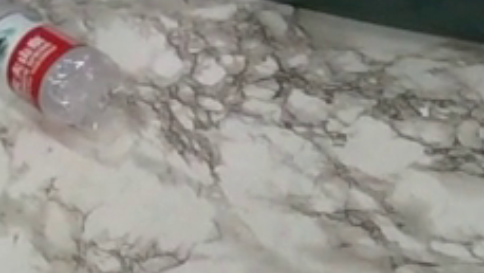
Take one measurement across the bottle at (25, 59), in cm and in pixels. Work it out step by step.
Real size ≈ 5.8 cm
Opposite edges: (9, 87), (47, 23)
Size in pixels = √((47 − 9)² + (87 − 23)²) = 74 px
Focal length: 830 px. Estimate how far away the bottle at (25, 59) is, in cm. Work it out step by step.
Depth = focal length × real size ÷ size in pixels = 830 × 5.8 ÷ 74 = 65.1 cm
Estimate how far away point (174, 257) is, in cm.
55.1
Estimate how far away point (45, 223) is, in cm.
61.1
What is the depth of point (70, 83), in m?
0.61
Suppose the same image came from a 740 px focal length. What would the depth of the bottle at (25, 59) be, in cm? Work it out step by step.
Depth = focal length × real size ÷ size in pixels = 740 × 5.8 ÷ 74 = 58.0 cm
